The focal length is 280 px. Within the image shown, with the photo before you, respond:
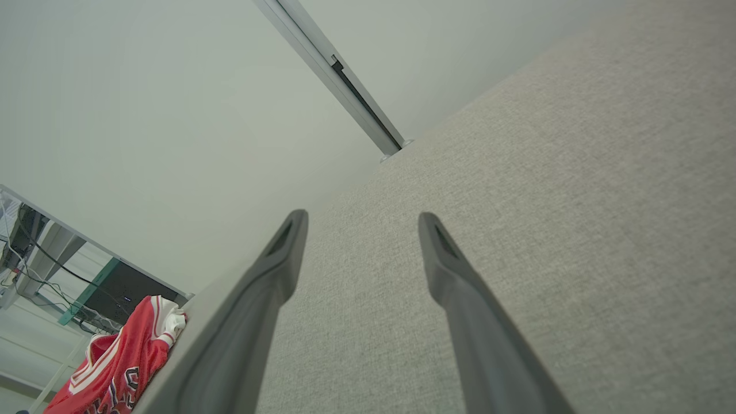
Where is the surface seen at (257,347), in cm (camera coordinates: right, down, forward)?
(-2.5, 3.3, 6.4)

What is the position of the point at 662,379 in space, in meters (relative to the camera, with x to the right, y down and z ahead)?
(0.118, 0.070, 0.103)

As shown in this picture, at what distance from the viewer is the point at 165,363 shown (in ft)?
1.41

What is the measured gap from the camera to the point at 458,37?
0.56 metres

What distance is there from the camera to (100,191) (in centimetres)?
80.6

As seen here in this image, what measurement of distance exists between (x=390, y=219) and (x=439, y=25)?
0.46m

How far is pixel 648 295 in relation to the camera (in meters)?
0.12

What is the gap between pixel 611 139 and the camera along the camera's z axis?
0.19 meters

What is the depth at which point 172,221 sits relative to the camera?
867mm

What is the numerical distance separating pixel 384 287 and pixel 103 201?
101.7 cm

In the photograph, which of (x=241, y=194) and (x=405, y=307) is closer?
(x=405, y=307)

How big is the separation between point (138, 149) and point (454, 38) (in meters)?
0.81

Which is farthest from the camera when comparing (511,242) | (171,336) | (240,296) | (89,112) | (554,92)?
(89,112)

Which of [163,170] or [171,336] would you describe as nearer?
[171,336]

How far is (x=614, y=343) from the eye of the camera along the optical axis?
12.0cm

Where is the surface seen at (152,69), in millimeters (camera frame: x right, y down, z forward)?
(-475, -297, 603)

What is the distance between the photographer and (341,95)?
634 millimetres

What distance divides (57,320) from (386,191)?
2418 mm

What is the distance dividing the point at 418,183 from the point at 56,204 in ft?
3.84

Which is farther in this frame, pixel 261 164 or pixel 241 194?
pixel 241 194

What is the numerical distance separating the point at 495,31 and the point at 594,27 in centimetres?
28.9

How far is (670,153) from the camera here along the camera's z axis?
0.15 m

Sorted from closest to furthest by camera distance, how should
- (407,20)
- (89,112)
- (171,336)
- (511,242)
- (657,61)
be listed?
1. (511,242)
2. (657,61)
3. (171,336)
4. (407,20)
5. (89,112)
